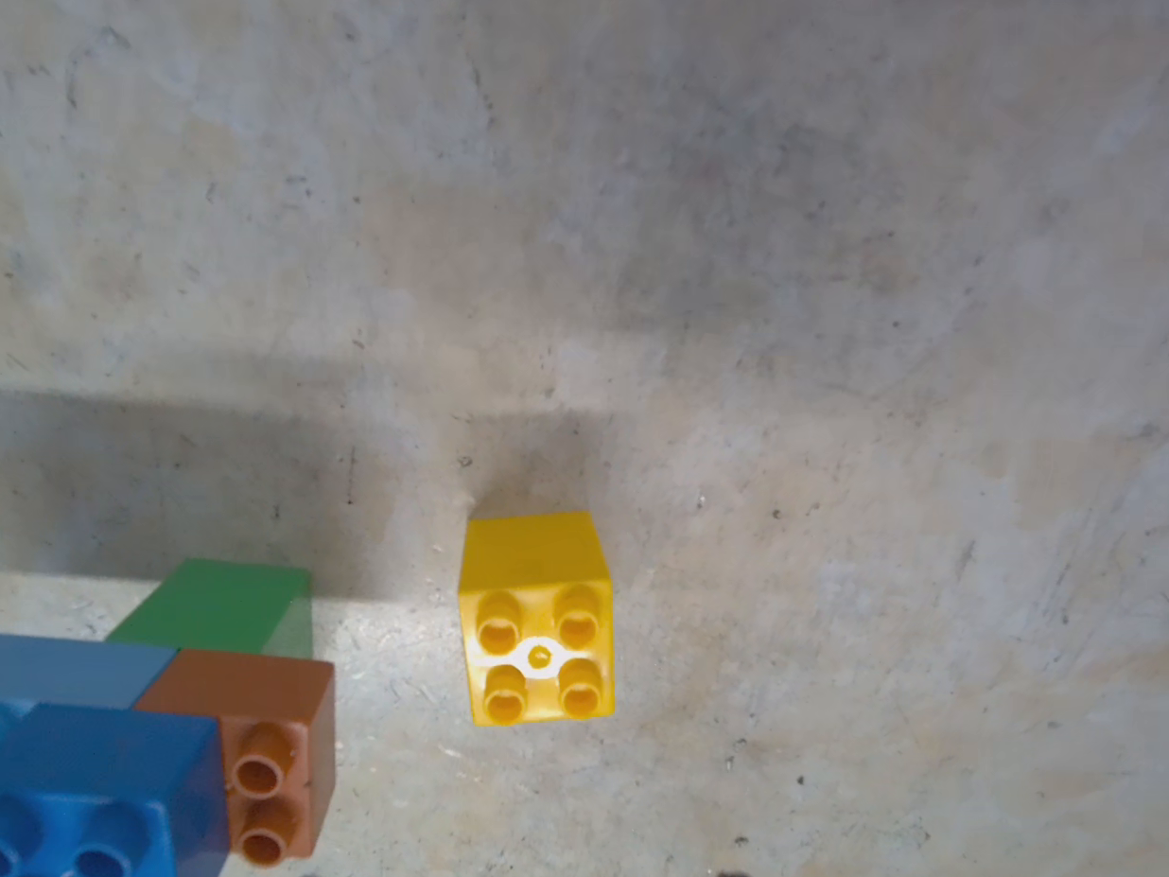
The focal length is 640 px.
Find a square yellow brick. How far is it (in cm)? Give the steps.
Pixel: (535, 596)
Endpoints: (529, 517), (546, 719)
Size in the image = √((546 - 529)² + (719 - 517)²) = 203 px
Real size ≈ 4.5 cm
Distance = focal length × real size / size in the image = 640 × 4.5 / 203 = 14.2 cm
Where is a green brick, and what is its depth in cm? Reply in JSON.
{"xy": [239, 607], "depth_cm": 15.0}
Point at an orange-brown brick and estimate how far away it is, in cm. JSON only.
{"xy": [270, 698], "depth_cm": 12.3}
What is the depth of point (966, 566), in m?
0.174
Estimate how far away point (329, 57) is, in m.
0.128
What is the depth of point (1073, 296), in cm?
14.9
